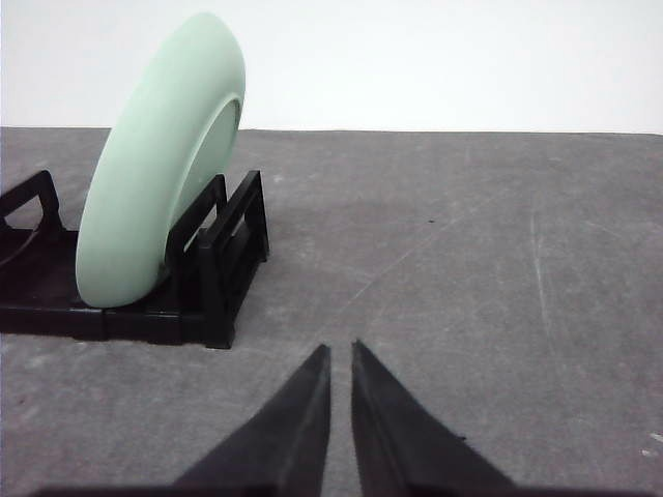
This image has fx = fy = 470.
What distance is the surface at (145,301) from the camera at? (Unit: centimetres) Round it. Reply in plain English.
Measured from the camera, the surface at (145,301) is 30 cm away.
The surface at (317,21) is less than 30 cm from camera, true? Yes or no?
no
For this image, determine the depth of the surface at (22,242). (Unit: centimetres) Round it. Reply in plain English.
The depth of the surface at (22,242) is 37 cm.
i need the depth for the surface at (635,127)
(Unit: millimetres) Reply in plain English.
The distance from the camera to the surface at (635,127) is 679 mm.
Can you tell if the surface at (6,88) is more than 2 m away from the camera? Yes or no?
no
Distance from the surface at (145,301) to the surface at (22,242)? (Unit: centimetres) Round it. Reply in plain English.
The vector from the surface at (22,242) to the surface at (145,301) has a length of 15 cm.
